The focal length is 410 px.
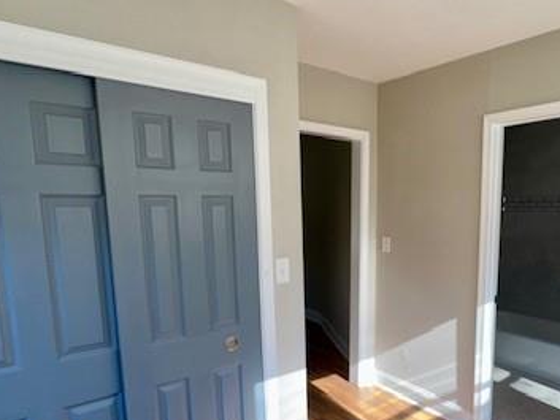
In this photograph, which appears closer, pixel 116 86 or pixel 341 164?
pixel 116 86

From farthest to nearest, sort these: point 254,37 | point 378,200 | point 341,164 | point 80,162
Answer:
point 341,164, point 378,200, point 254,37, point 80,162

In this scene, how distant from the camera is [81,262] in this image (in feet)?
5.16

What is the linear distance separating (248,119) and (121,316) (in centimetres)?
95

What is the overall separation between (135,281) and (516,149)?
3689mm

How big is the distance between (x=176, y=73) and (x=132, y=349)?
42.0 inches

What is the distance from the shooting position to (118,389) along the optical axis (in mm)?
1629

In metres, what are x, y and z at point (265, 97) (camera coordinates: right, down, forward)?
(-0.04, -0.48, 1.91)

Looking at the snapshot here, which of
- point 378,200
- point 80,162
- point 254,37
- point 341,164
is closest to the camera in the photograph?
point 80,162

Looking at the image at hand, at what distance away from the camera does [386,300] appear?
313cm

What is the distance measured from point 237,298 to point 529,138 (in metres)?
3.33

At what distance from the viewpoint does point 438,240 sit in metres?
2.69

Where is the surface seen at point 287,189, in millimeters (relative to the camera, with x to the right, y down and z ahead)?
(58, -83, 1990)

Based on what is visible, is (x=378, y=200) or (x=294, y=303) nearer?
(x=294, y=303)

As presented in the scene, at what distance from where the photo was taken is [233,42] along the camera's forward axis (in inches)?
74.3

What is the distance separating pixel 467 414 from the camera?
2.45m

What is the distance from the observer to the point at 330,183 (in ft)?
14.1

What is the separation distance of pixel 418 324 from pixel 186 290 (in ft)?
6.15

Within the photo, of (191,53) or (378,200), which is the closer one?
(191,53)

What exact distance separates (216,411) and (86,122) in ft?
4.14

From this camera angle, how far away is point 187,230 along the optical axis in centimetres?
174

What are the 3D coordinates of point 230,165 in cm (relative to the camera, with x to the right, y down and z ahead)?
(-19, -17, 183)

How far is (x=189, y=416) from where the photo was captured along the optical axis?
1723mm
